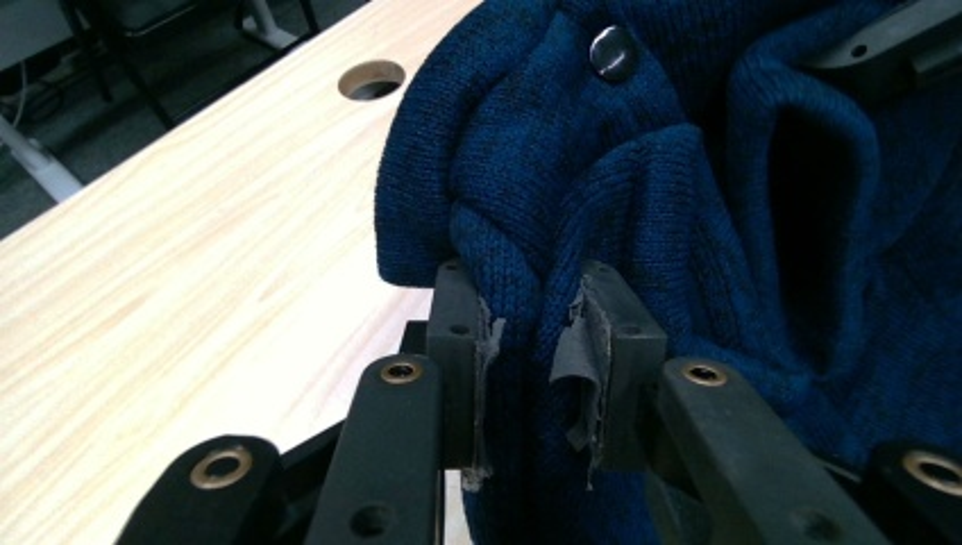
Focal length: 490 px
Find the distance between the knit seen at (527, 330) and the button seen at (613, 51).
Estimated: 3.0 inches.
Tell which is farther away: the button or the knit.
The button is more distant.
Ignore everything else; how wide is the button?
I'd estimate 0.5 inches.
